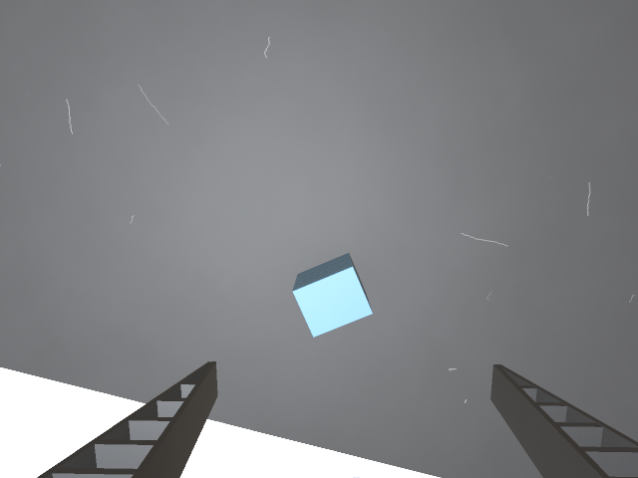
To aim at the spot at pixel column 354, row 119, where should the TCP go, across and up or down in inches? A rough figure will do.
0 inches to the right and 5 inches up to line up with the spot at pixel column 354, row 119.
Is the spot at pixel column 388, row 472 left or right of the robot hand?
Right, as far as I can tell.
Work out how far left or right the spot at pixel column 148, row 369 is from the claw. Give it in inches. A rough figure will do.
Close to 6 inches to the left.
